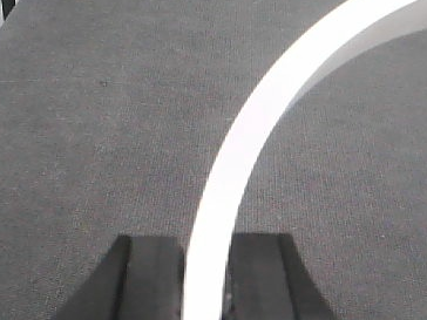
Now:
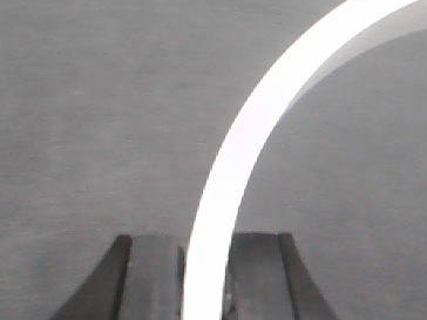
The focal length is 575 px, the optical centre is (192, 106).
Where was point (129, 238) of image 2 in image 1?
on the gripper
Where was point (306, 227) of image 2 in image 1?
out of view
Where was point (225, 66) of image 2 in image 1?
[378, 103]
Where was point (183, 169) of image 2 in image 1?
[339, 219]
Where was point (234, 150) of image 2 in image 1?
moved
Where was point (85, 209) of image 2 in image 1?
hidden
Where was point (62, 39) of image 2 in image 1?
[205, 57]
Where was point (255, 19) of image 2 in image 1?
[407, 52]
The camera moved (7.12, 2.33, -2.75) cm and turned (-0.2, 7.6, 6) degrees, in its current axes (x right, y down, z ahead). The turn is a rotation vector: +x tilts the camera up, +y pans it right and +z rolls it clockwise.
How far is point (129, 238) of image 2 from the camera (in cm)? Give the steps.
Same point in image 1: it moves with the camera, so can't triangulate
Estimated depth ≈ 11.0 cm
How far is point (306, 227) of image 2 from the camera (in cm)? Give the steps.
Same point in image 1: out of view, so can't triangulate
Estimated depth ≈ 45.3 cm
